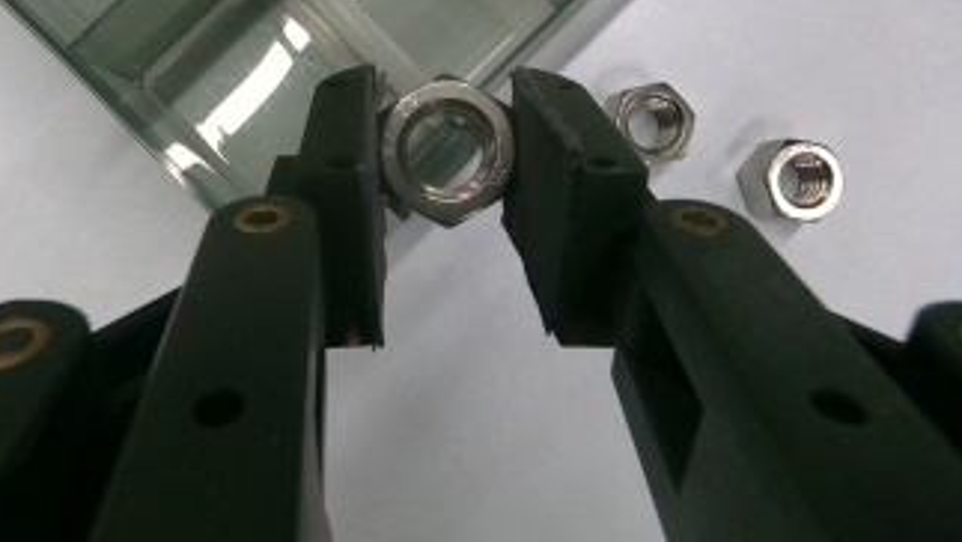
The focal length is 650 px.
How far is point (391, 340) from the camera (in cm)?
17.1
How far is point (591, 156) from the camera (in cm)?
7.9
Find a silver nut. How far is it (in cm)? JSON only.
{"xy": [796, 162], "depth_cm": 17.3}
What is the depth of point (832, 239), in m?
0.180
